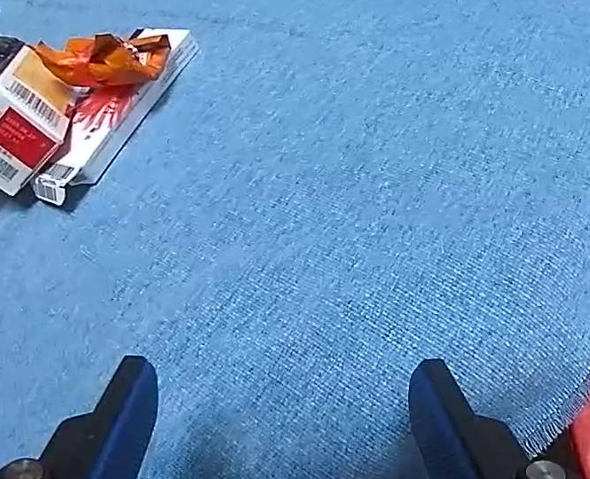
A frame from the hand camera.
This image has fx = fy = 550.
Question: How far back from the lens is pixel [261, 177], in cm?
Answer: 23

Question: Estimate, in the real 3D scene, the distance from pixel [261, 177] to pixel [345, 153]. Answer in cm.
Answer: 4

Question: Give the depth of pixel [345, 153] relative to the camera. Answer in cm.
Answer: 22

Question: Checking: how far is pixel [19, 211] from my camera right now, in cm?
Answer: 28

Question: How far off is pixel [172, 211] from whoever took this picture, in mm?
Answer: 234

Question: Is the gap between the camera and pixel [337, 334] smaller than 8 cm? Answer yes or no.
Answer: No

